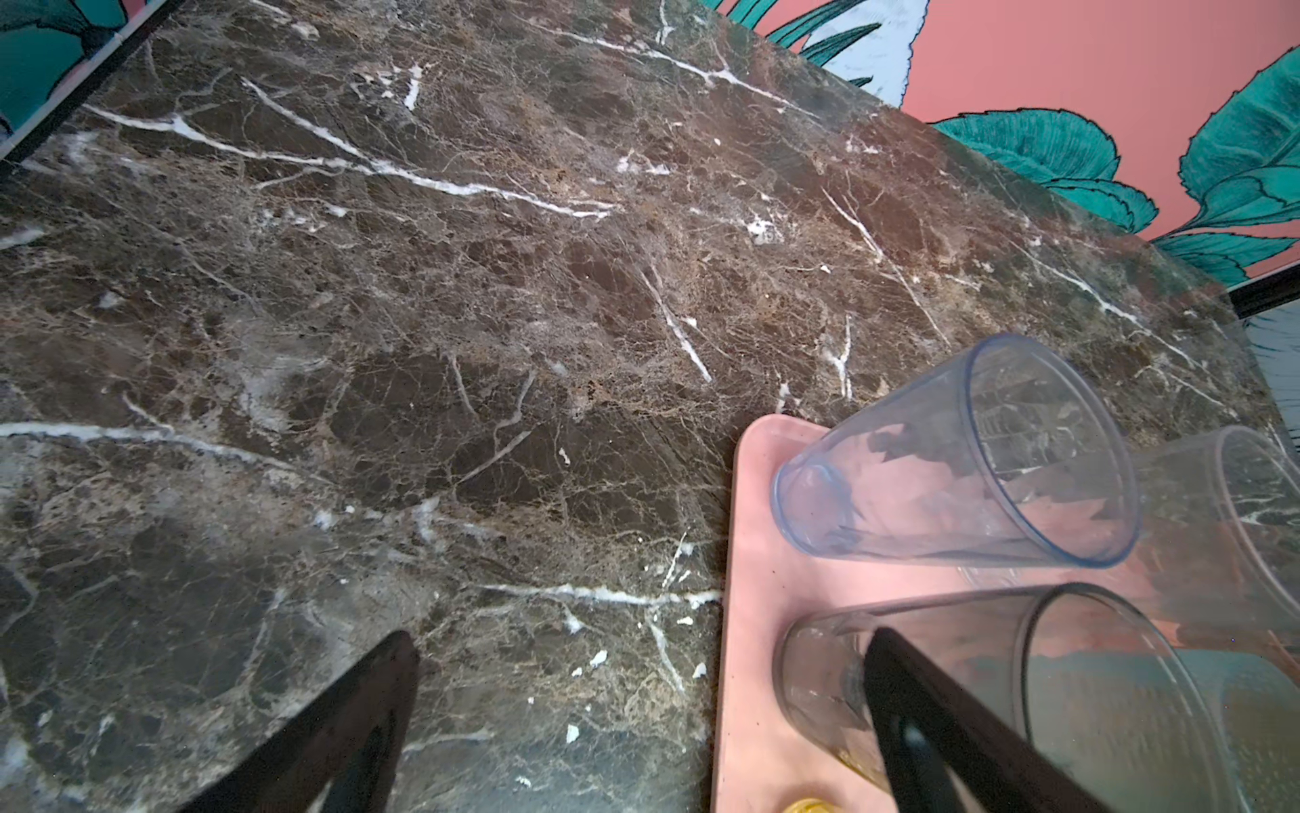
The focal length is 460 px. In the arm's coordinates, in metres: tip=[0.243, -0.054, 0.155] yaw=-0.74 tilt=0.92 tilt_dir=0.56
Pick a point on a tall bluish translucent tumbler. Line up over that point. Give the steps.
Tall bluish translucent tumbler: at (982, 472)
Spot straight below the gripper: (532, 630)
Gap right in the picture ≈ 0.125 m
Gap up in the picture ≈ 0.046 m
Picture right, in the arm's axes = (cos(yaw), sin(yaw)) = (cos(-0.74), sin(-0.74)) = (0.738, -0.674)
Picture up, in the arm's axes = (-sin(yaw), cos(yaw)) = (0.674, 0.738)
Move = gap right × picture right + gap up × picture up = 0.125 × (0.738, -0.674) + 0.046 × (0.674, 0.738) = (0.123, -0.050) m
Target = tip + move = (0.243, -0.054) + (0.123, -0.050) = (0.366, -0.104) m
Distance to move = √(0.123² + (-0.050)²) = 0.133 m
Lined up before moving (within 0.02 m)? 0.133 ≥ 0.02, so no
